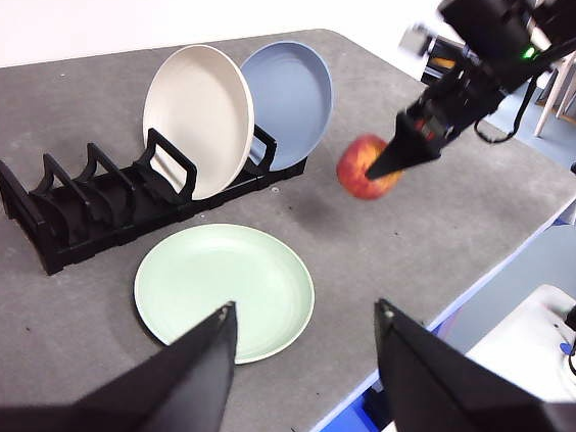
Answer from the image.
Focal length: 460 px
Query: Compute the depth of point (228,195) in camera coordinates. I need it in centimeters. Number only.
Result: 67
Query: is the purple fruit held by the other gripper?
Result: the fruit is red, not purple, but yes, it's at the gripper
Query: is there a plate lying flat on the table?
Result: yes, there is
Query: I'd like the distance from the camera to the cream-white plate @ (197,114). I need it in centimeters. Number only.
Result: 65
Query: From where this photo was taken, how far away is the apple @ (364,165)? I need it in centimeters. Number only.
Result: 55
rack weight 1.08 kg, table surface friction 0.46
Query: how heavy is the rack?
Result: 1.08 kg
Query: Is the blue plate @ (289,98) at less than 100 cm from the camera? Write 1 for yes and 0 for no.
Result: 1
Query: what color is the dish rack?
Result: black
